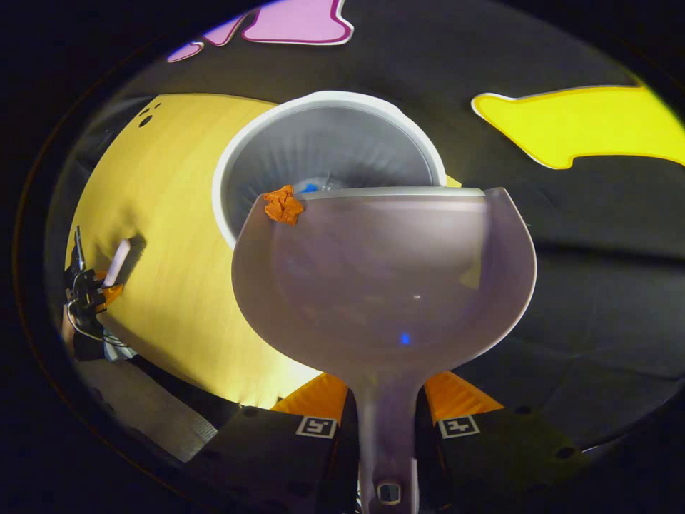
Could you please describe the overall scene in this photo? A pale purplish-grey dustpan is held over a round, white-rimmed bin, with a crumpled orange piece at the dustpan's front edge. Beneath them is a dark surface with a large yellow shape, and pink and bright yellow shapes appear near the top. Two orange triangular pieces and black-and-white square markers are visible toward the bottom.
What's the distance from my viewpoint to pixel (277, 421)? 6.3 cm
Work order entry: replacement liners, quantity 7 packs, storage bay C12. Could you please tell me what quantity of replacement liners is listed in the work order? The work order lists 7 packs of replacement liners.
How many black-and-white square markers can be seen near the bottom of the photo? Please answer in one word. Two
What's the depth of the dustpan at (384, 279) in this frame? 17.3 cm
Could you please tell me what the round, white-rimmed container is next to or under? Under the dustpan's front edge.
